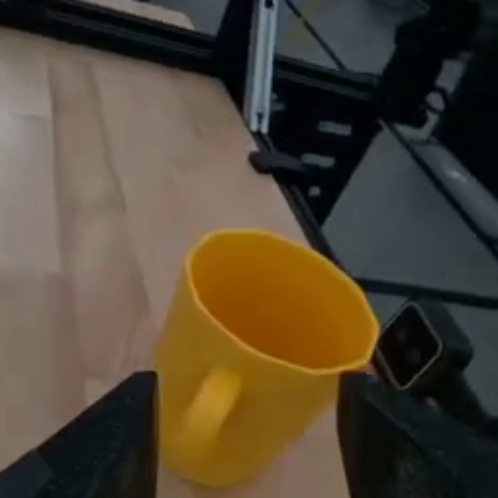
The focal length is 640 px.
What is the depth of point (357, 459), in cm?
9.5
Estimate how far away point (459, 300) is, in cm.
226.4
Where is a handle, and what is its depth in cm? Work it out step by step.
Pixel: (214, 402)
Opposite edges: (187, 451), (231, 370)
Size in pixels = √((231 − 187)² + (451 − 370)²) = 92 px
Actual size ≈ 3.4 cm
Depth = focal length × actual size / size in pixels = 640 × 3.4 / 92 = 23.7 cm
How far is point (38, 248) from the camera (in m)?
0.389
